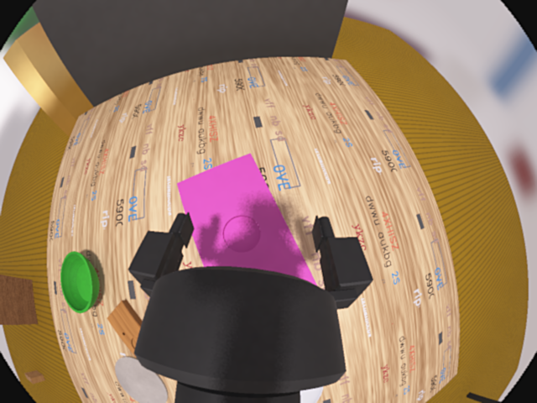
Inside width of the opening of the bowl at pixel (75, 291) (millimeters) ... 87 mm
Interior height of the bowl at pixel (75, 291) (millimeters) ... 26 mm
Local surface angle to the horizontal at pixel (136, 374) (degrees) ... 0°
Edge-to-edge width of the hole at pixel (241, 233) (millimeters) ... 46 mm
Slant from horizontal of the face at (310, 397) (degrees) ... 21°
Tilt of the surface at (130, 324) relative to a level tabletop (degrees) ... 0°
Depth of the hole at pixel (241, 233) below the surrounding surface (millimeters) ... 6 mm
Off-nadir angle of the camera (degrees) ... 20°
